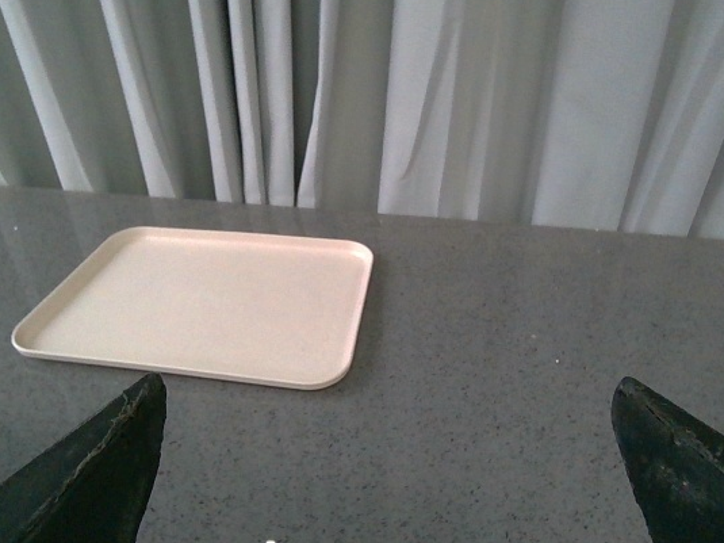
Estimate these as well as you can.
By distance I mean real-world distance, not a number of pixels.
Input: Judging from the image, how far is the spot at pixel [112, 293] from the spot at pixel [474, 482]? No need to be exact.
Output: approx 15 in
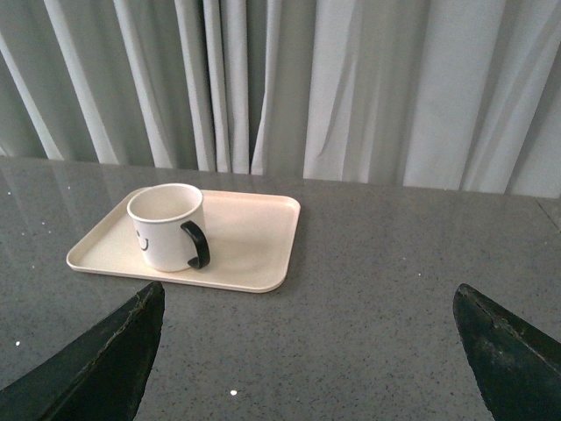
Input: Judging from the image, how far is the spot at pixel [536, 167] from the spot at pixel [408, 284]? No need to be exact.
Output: approx 14 in
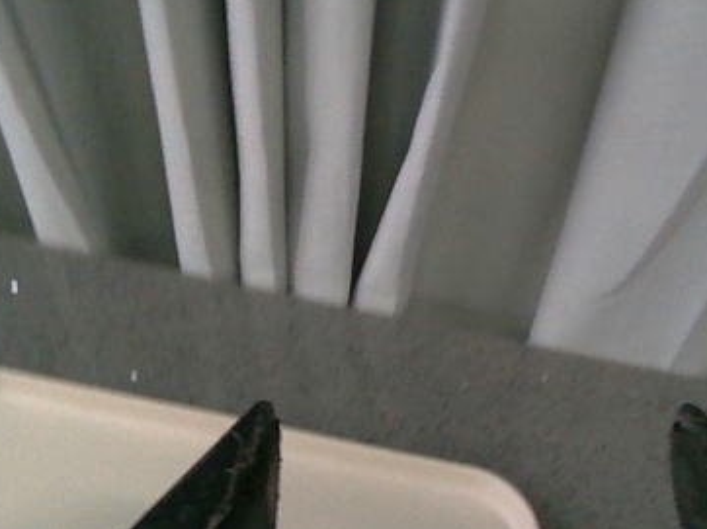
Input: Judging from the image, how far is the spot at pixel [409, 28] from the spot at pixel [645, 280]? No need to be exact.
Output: approx 7 in
